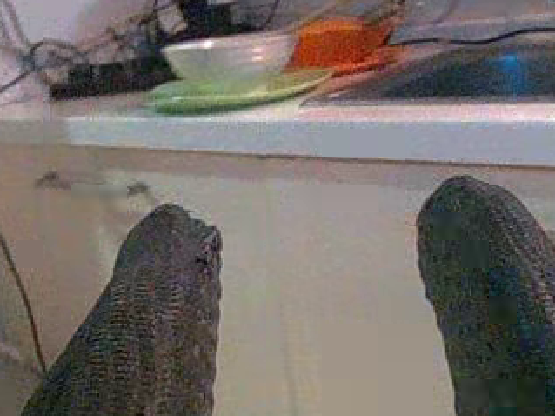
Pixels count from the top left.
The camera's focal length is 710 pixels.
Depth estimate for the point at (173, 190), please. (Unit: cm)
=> 80.1 centimetres
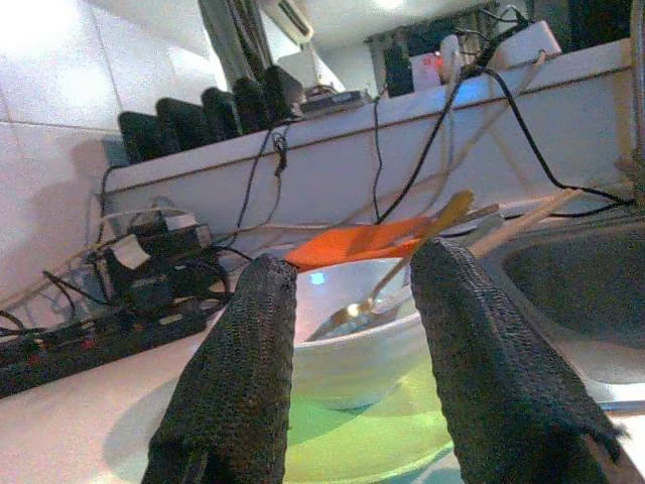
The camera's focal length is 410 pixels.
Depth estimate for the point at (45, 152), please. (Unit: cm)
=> 65.9 centimetres
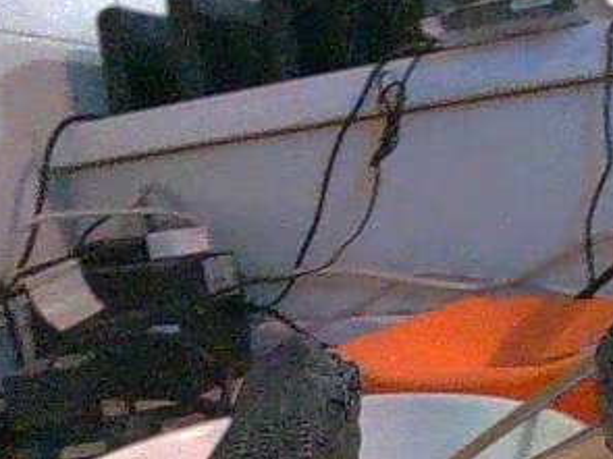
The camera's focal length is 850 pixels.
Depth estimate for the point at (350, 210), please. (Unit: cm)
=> 66.8 centimetres
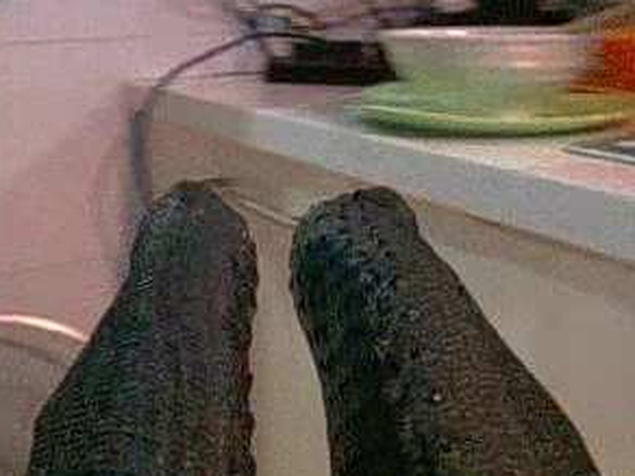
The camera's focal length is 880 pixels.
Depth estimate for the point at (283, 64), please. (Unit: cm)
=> 99.2 centimetres
